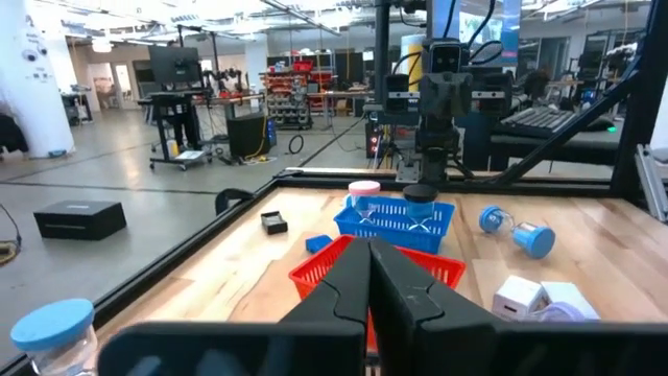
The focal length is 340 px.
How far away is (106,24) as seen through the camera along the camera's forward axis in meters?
5.004

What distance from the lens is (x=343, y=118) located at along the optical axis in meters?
5.651

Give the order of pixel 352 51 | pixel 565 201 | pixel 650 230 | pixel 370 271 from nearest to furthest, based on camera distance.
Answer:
pixel 370 271
pixel 650 230
pixel 565 201
pixel 352 51

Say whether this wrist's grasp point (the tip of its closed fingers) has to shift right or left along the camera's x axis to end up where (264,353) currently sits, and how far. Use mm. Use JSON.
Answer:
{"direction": "left", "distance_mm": 18}

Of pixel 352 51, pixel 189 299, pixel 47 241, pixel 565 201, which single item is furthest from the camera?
pixel 352 51

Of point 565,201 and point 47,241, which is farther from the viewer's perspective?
point 47,241

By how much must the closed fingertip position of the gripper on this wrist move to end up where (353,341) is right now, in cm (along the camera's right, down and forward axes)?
(-0.8, -0.4, -7.5)

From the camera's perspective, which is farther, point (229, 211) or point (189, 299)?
point (229, 211)

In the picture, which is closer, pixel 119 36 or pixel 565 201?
pixel 565 201

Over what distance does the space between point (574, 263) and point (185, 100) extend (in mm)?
4521

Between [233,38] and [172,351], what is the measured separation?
5754mm

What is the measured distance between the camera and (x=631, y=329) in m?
0.035

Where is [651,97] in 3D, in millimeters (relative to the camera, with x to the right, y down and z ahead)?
(556, -165, 592)

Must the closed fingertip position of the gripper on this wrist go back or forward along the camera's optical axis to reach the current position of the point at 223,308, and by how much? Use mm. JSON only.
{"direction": "forward", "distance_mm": 275}

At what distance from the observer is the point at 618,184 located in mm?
649

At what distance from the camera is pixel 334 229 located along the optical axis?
1.891 ft

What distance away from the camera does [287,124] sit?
5.513 m

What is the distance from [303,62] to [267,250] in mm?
4921

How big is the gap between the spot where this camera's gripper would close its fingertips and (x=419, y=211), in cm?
34.1

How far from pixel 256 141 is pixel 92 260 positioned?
2.700 metres

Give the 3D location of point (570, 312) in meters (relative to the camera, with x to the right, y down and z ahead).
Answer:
(0.208, 0.108, 0.298)

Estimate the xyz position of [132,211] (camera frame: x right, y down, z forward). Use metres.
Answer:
(-1.819, 0.181, 2.976)

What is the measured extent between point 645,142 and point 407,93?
0.468 meters

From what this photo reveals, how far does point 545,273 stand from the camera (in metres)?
0.425

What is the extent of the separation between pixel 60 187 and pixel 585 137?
4.657 m

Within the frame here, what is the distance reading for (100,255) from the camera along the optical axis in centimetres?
223.5

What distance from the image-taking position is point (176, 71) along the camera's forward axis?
151.06 inches
